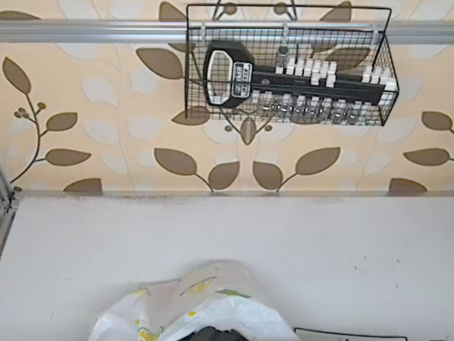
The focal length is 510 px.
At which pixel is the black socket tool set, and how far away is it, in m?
(231, 79), 0.863 m
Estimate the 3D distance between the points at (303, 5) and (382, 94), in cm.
22.2
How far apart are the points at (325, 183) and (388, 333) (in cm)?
42.1
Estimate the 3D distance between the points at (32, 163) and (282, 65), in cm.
67.2
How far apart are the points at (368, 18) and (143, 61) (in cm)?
43.2
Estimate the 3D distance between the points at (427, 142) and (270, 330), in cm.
61.7
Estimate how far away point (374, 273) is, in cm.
108.5
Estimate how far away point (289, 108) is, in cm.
90.1
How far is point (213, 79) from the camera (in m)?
0.879
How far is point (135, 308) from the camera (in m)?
0.874
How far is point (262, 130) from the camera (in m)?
1.125
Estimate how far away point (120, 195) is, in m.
1.236
